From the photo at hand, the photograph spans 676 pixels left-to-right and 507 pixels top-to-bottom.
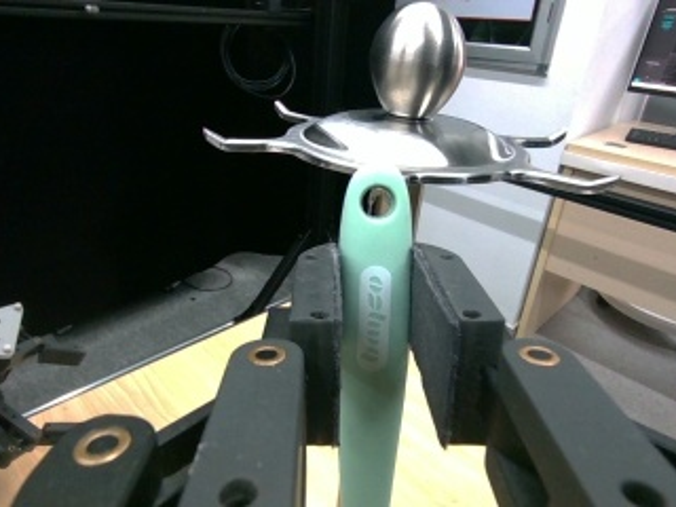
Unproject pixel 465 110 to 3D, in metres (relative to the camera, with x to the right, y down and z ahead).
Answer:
(0.421, -0.470, 1.513)

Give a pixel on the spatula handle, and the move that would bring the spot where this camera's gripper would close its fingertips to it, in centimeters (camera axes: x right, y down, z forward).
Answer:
(374, 317), offset (0.0, 0.8, -0.8)

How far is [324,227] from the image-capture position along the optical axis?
1699 mm

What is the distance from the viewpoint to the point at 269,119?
178.4 centimetres

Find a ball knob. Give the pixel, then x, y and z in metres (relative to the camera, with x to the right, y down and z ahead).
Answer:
(419,55), at (0.025, -0.061, 0.142)

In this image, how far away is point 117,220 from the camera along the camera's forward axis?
152.3 centimetres

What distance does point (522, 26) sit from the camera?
1314mm

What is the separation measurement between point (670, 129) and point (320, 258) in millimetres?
1877

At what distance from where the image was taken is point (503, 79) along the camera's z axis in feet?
4.580

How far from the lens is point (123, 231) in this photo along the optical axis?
155.5cm

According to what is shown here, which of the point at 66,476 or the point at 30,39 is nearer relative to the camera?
the point at 66,476

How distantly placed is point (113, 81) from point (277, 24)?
512 millimetres

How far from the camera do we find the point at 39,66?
1.189 m

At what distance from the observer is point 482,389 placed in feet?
0.252

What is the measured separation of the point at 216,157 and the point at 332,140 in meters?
1.641

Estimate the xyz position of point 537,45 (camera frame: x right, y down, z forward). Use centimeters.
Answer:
(56.5, -58.9, 129.4)

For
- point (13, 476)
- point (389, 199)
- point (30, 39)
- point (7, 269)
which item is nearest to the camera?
point (389, 199)

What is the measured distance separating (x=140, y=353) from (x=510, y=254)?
1290mm

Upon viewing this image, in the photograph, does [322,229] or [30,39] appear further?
[322,229]
